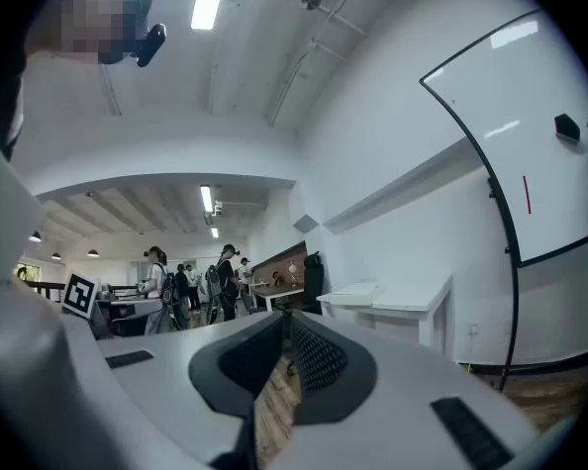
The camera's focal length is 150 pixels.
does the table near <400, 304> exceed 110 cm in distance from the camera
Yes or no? no
